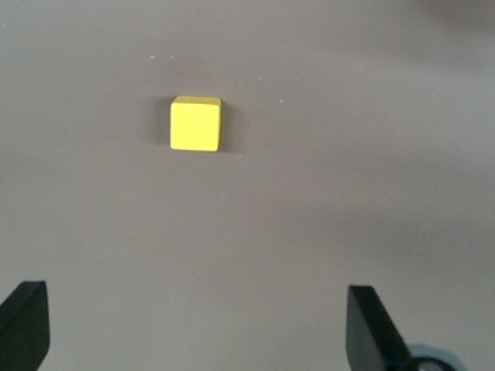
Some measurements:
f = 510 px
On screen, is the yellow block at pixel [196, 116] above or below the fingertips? above
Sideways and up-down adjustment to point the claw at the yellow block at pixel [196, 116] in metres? left 0.026 m / up 0.014 m
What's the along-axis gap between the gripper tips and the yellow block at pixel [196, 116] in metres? 0.361 m
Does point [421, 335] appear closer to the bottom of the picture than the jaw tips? yes
